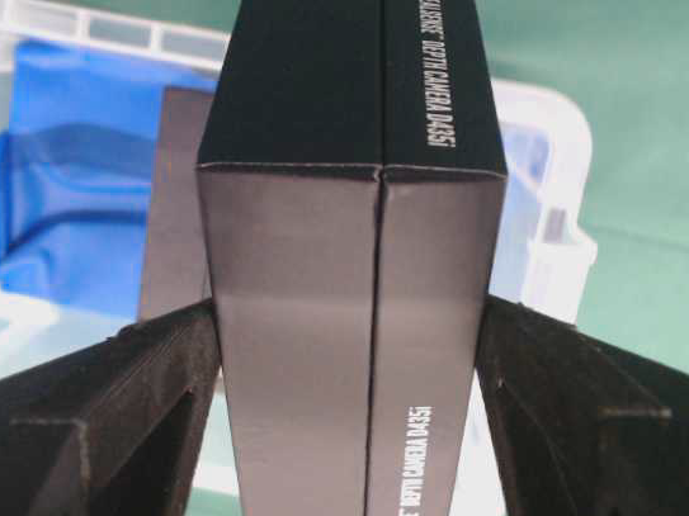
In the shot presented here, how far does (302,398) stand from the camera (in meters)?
0.15

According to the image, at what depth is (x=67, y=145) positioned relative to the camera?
46.8 cm

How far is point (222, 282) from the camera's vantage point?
0.13 m

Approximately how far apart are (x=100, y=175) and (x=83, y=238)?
0.128 ft

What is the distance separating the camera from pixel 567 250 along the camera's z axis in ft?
1.06

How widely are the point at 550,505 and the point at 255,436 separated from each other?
6.4 cm

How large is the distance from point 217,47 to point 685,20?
0.840 ft

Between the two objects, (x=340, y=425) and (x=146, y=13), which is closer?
(x=340, y=425)

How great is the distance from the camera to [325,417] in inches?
6.21

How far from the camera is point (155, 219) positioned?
0.39m

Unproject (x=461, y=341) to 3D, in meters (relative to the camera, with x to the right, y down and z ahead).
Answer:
(0.020, 0.014, 0.142)

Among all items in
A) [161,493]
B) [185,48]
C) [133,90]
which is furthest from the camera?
[133,90]

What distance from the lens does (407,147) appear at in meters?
0.12

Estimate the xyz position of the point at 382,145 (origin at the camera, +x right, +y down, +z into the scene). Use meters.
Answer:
(0.006, -0.017, 0.122)

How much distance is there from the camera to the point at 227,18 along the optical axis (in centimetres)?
45.8

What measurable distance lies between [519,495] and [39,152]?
0.41 metres

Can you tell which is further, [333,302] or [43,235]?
[43,235]

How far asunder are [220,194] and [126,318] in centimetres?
38.7

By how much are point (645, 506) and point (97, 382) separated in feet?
0.22

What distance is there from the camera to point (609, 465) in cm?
9.1

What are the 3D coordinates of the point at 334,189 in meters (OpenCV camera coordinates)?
(-0.001, -0.010, 0.120)

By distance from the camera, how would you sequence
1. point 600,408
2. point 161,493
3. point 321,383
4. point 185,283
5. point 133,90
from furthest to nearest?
1. point 133,90
2. point 185,283
3. point 321,383
4. point 161,493
5. point 600,408

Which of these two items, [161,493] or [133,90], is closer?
[161,493]
